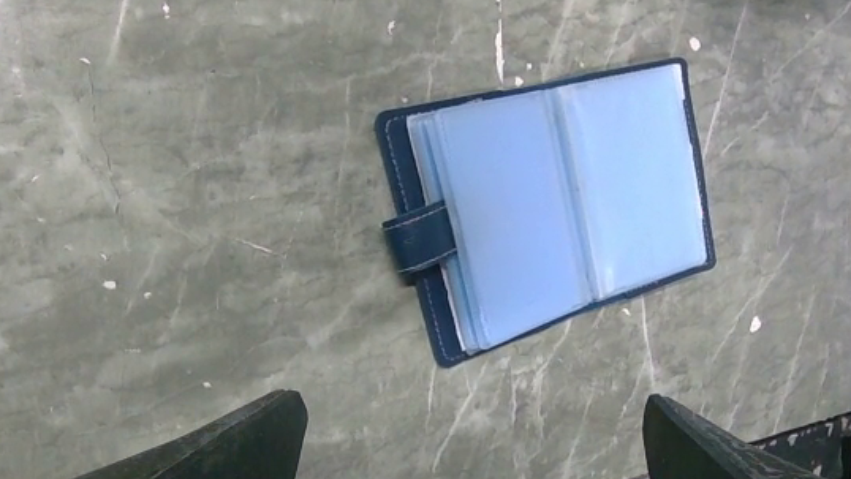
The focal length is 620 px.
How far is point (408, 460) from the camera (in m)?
0.259
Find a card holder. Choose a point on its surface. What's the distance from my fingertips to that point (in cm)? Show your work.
Where the fingertips would meet: at (501, 411), depth ~ 14.9 cm
Card holder: at (567, 185), depth ~ 26.7 cm
Forward = object depth - fingertip depth = 26.7 - 14.9 = 11.8 cm
Right of the fingertips ~ 2.9 cm
Down from the fingertips ~ -8.2 cm
Distance = sqrt(forward**2 + right**2 + down**2) = sqrt(11.8**2 + 2.9**2 + (-8.2)**2) = 14.7 cm
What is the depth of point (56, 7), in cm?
18.1
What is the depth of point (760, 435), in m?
0.380
